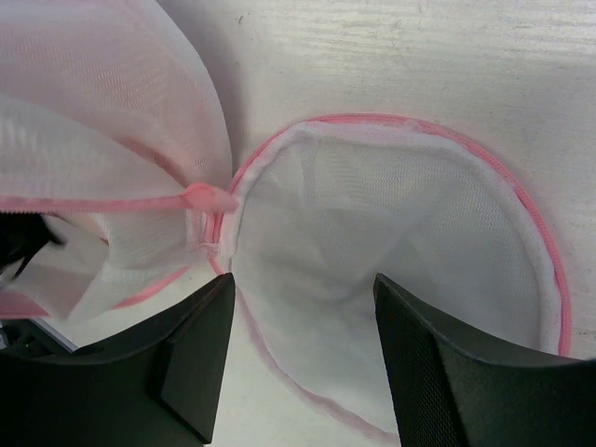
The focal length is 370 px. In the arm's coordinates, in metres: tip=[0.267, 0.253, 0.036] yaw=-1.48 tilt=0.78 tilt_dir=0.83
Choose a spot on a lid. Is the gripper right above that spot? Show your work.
Lid: pixel (348, 197)
Where the gripper would land: (332, 253)
Error right in the image ≈ 0.008 m
Error up in the image ≈ 0.027 m
Image right, in the arm's axes = (cos(yaw), sin(yaw)) = (cos(-1.48), sin(-1.48)) = (0.091, -0.996)
Image up, in the arm's axes = (-sin(yaw), cos(yaw)) = (0.996, 0.091)
Move = error right * image right + error up * image up = 0.008 * (0.091, -0.996) + 0.027 * (0.996, 0.091) = (0.028, -0.006) m
Target = tip + move = (0.267, 0.253) + (0.028, -0.006) = (0.295, 0.247) m
Length of the move = sqrt(0.028^2 + (-0.006)^2) = 0.029 m
Lined up (within 0.02 m)? 0.029 >= 0.02, so no
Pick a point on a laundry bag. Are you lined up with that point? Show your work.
Laundry bag: pixel (113, 128)
Where the gripper would land: (332, 253)
Error right in the image ≈ -0.056 m
Error up in the image ≈ 0.057 m
Image right, in the arm's axes = (cos(yaw), sin(yaw)) = (cos(-1.48), sin(-1.48)) = (0.091, -0.996)
Image up, in the arm's axes = (-sin(yaw), cos(yaw)) = (0.996, 0.091)
Move = error right * image right + error up * image up = -0.056 * (0.091, -0.996) + 0.057 * (0.996, 0.091) = (0.052, 0.061) m
Target = tip + move = (0.267, 0.253) + (0.052, 0.061) = (0.319, 0.314) m
Length of the move = sqrt(0.052^2 + 0.061^2) = 0.080 m
Lined up (within 0.02 m)? 0.080 >= 0.02, so no
